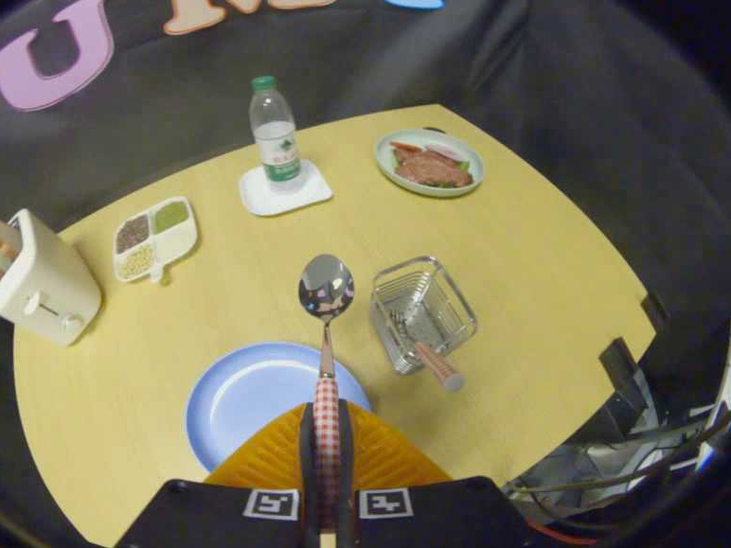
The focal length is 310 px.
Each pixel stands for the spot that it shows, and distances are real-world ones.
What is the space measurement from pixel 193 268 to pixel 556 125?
44.85 inches

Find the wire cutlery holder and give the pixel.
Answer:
(423,310)

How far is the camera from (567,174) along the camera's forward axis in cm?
88.9

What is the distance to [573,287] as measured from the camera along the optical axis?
1.320ft

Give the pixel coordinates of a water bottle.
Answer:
(275, 135)

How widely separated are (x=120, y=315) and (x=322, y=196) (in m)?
0.388

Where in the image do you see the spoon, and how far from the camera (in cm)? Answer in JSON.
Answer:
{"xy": [326, 310], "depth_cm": 19.2}

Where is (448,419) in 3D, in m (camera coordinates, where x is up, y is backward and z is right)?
(-0.189, -0.311, 0.100)

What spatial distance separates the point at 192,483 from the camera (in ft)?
0.177

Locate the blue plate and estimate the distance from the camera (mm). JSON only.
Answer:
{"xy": [248, 396], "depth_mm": 306}

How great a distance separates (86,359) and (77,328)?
56 mm

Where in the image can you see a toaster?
(40, 282)

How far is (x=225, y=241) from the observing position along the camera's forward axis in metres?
0.437

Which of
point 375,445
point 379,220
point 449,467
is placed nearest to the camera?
point 375,445

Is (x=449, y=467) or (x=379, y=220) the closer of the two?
(x=449, y=467)

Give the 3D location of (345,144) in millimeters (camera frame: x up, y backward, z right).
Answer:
(309, -593, -36)

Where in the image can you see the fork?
(428, 352)

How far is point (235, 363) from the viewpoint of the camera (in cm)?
31.5

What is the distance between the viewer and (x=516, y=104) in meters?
0.846

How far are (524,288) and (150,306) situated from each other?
53.9 cm

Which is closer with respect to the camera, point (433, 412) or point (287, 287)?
point (433, 412)

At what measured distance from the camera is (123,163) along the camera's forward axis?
18.88 inches

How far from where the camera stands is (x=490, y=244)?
45.0 cm
